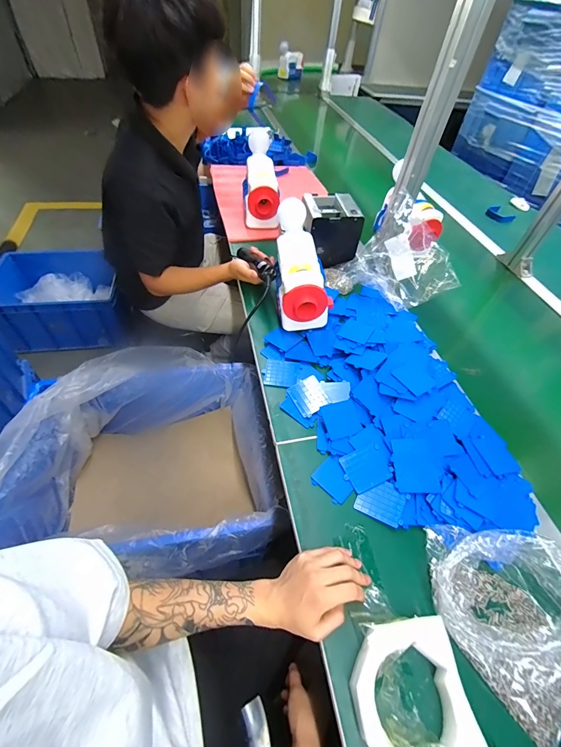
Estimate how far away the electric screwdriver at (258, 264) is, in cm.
76.6
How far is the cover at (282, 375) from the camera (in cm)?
63.6
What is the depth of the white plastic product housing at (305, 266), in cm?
66.9
